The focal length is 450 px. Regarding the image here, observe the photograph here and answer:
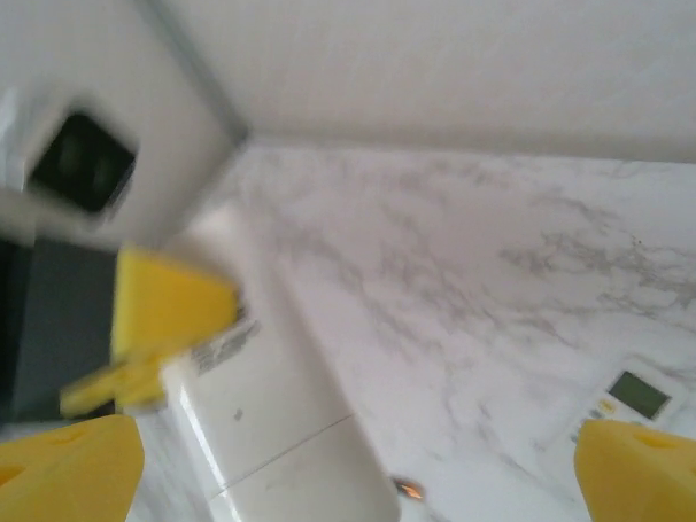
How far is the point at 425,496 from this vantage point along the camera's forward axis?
1.312 feet

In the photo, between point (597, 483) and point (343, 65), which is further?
point (343, 65)

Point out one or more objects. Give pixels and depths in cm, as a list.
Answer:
- printed label (224, 347): 15.3 cm

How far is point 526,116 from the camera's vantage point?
576 mm

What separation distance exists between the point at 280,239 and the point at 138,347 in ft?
1.821

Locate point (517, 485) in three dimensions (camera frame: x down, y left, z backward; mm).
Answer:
(192, -144, -378)

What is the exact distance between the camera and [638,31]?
436mm

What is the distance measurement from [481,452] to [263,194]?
1.765 ft

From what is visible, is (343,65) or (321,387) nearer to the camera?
(321,387)

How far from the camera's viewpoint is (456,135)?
2.171ft

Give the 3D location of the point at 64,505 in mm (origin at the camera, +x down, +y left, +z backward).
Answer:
(39, 45, -72)

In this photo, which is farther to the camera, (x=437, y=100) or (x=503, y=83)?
(x=437, y=100)

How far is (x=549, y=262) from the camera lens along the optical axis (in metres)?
0.494

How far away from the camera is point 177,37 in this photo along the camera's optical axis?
0.775 meters

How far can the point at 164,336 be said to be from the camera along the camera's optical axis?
0.461ft

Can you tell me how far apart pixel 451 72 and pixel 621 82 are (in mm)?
195

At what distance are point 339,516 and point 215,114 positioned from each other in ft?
2.868

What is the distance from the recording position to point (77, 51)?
2.219 feet
